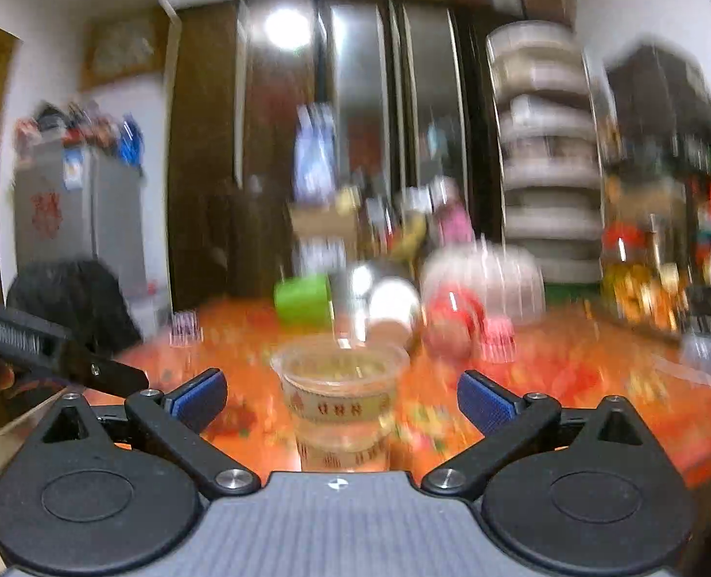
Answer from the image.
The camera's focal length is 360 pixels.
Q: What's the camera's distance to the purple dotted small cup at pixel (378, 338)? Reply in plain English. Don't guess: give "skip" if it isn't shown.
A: skip
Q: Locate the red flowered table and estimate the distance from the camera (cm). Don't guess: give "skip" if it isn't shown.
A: (567, 390), 29.2cm
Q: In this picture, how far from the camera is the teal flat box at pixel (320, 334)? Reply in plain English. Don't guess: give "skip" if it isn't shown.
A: skip
